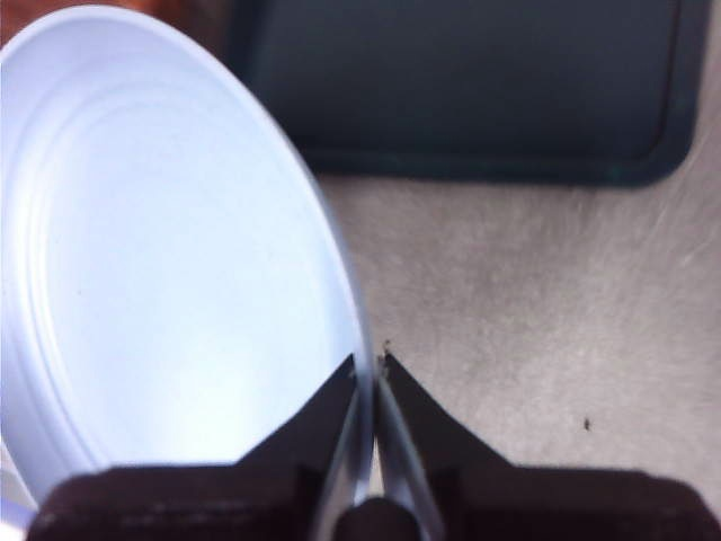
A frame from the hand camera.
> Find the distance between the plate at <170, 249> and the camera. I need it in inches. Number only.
6.8
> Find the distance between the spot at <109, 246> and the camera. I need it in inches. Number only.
7.4
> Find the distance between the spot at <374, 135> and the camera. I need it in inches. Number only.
11.4
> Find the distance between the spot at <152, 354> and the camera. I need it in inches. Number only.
7.5
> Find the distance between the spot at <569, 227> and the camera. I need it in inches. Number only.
9.9
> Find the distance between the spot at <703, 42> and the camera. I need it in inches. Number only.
9.1
